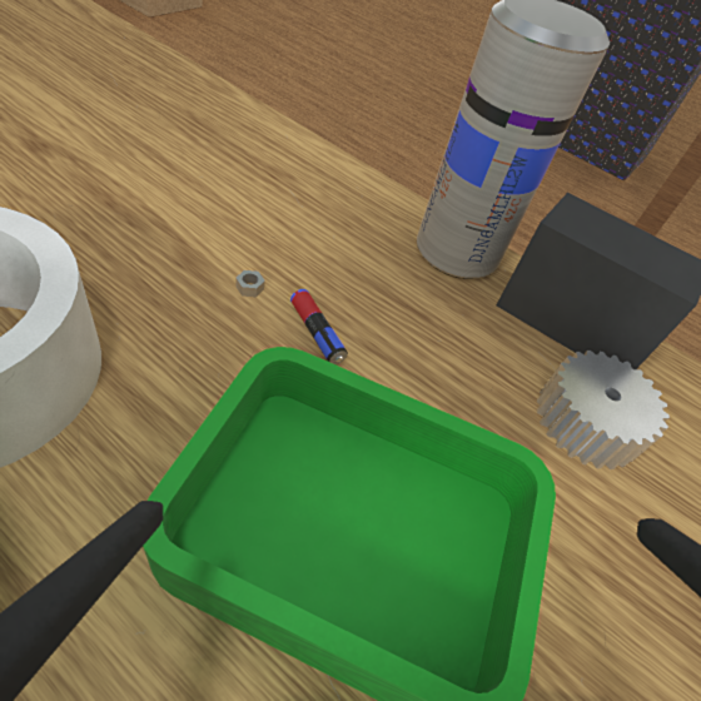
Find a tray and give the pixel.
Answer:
(359, 532)

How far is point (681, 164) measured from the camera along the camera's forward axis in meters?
1.410

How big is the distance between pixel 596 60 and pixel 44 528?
285mm

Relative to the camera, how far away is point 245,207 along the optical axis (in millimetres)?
326

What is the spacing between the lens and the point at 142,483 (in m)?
0.206

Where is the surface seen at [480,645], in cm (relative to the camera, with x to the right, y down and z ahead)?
(4.5, 10.3, 18.6)

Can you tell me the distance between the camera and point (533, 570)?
7.07 inches

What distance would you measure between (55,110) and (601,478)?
39.8 centimetres

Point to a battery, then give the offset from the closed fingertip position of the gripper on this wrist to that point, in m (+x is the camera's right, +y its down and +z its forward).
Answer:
(318,327), offset (-0.026, -0.048, 0.143)

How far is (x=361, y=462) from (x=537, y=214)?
1772mm

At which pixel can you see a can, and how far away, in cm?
[507,130], 24.5 cm

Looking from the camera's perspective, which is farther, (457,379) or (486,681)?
(457,379)

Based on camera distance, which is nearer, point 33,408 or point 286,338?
point 33,408

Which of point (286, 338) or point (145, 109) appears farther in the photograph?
point (145, 109)

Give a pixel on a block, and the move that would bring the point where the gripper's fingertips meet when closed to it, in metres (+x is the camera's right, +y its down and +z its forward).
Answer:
(601, 283), offset (0.112, -0.070, 0.145)

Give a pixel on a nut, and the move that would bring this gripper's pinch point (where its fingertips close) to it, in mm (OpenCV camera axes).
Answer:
(249,288), offset (-62, -69, 157)

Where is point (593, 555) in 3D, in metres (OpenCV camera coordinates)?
(0.100, 0.084, 0.218)

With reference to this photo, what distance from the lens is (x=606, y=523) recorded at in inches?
9.00

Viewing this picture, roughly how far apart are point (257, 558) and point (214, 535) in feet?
0.059

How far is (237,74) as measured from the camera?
208.4 cm

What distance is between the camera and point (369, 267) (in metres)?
0.310

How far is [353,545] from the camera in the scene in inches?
7.92

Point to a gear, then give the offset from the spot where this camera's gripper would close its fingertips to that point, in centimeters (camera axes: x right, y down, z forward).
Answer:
[601, 409], offset (10.2, -1.1, 12.2)
